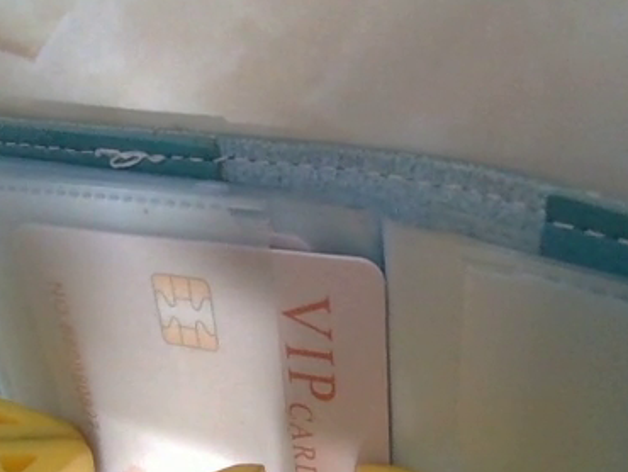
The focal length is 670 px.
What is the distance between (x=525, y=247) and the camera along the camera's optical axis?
0.070m

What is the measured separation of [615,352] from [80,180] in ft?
0.227

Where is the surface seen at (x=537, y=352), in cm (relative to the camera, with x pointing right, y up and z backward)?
(2.5, -1.3, -7.3)

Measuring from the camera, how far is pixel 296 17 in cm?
7.7

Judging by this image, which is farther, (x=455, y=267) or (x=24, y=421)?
(x=24, y=421)

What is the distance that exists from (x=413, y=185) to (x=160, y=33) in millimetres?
38

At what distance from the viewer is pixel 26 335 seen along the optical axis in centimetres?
10.6

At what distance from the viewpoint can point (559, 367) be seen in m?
0.073

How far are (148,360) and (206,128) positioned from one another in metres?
0.035

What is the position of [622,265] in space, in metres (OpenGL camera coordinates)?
(0.031, -0.003, -0.067)

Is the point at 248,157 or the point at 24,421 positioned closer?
the point at 248,157

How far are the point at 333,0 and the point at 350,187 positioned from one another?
0.021 meters

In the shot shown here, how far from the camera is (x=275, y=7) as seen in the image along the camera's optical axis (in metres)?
0.077

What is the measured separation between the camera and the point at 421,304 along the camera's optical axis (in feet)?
0.253

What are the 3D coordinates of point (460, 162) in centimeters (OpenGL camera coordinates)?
(1.6, 0.8, -7.5)

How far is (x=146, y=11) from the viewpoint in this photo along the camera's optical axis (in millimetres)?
85

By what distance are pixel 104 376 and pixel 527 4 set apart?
0.078 m

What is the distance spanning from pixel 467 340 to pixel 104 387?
5.8cm

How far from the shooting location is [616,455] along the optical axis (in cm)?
7.4

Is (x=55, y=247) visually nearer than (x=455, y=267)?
No

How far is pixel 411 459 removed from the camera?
8.6 cm
